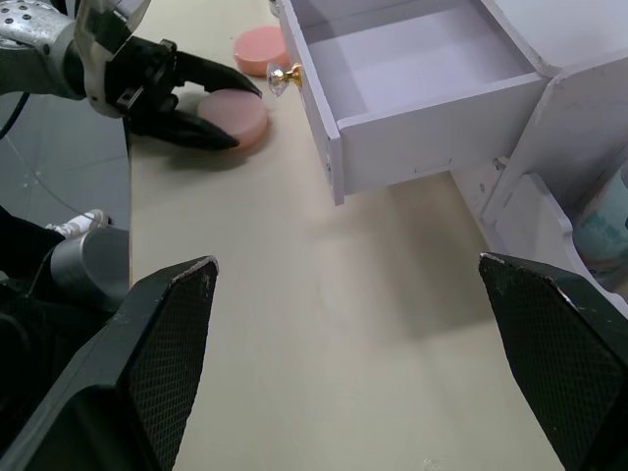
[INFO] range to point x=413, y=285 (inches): 9.5
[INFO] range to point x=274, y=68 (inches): 8.3
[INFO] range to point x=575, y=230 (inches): 7.9
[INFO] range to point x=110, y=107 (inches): 11.6
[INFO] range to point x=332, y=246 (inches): 10.3
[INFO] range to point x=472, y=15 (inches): 9.4
